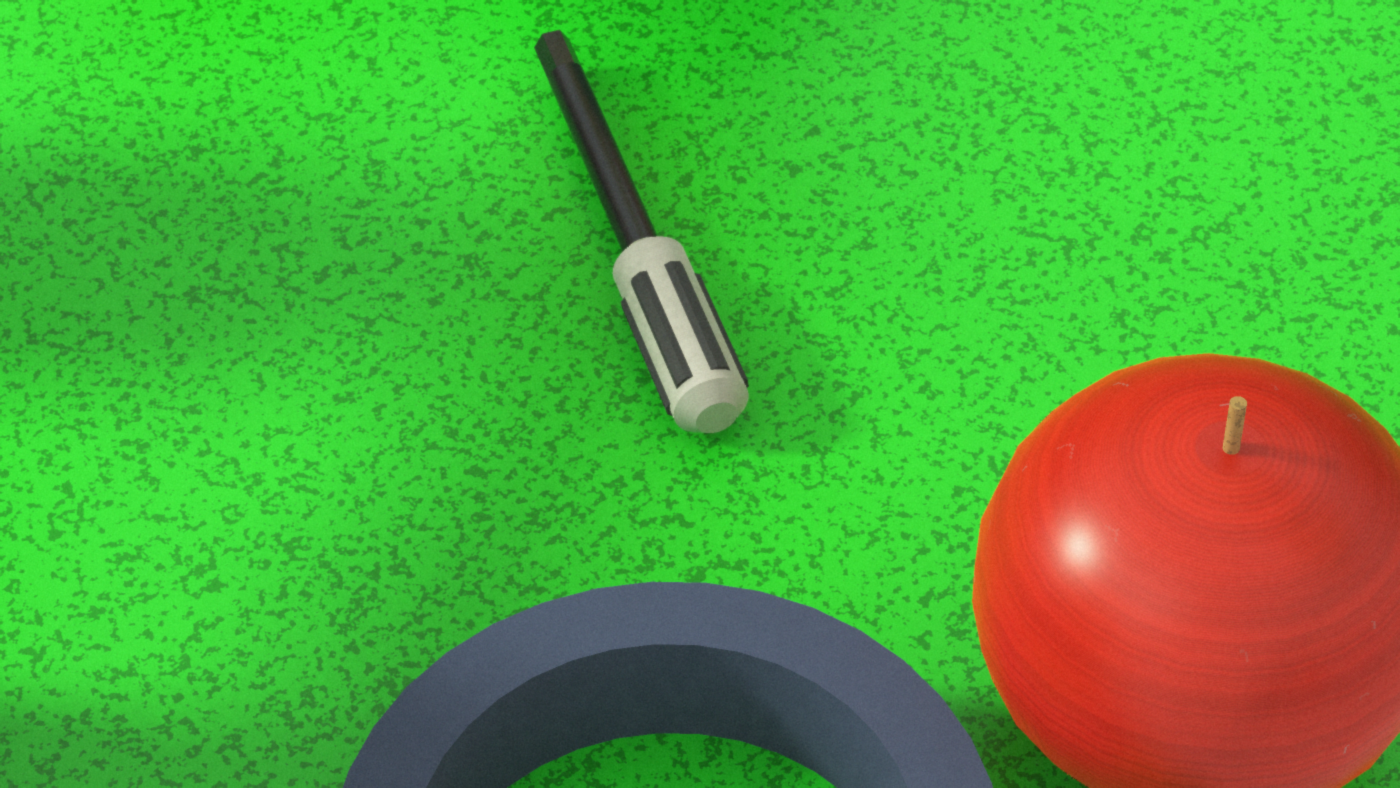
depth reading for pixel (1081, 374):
594 mm.
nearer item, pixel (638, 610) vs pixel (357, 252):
Pixel (638, 610).
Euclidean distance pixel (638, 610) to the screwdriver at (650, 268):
83 mm.
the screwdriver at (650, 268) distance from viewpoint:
593 mm.
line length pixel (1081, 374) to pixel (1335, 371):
44 mm.
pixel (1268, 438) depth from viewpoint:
497 mm.
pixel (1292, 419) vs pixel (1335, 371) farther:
Pixel (1335, 371).
